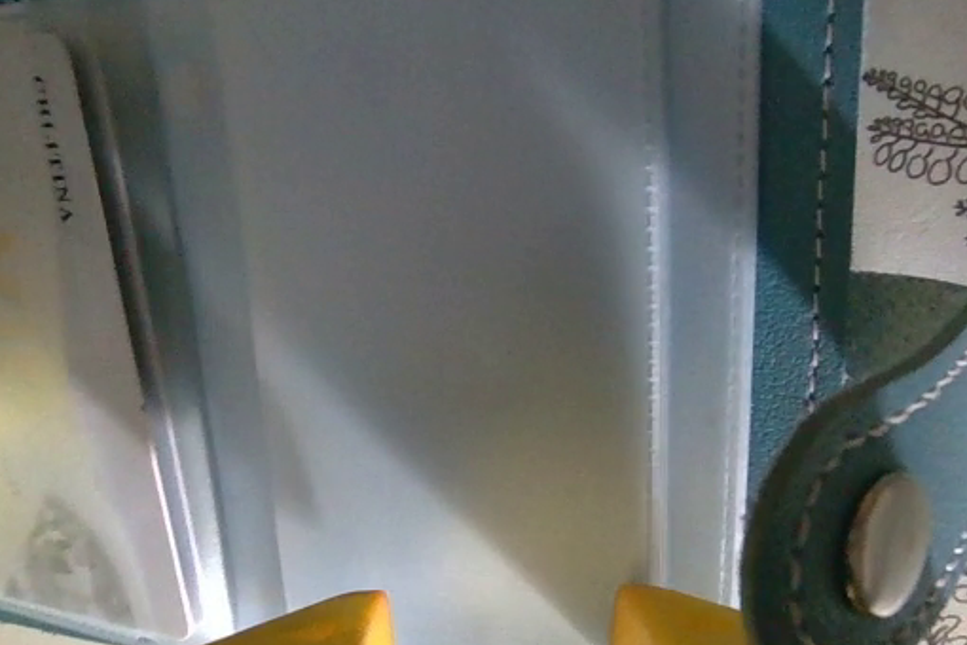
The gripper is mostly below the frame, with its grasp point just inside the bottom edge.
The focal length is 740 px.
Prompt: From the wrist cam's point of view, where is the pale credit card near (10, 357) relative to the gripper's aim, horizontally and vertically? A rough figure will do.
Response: left by 3 in / up by 1 in

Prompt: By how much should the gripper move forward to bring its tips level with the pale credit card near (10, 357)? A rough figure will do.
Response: 1 in

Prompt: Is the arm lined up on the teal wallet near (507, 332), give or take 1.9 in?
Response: yes

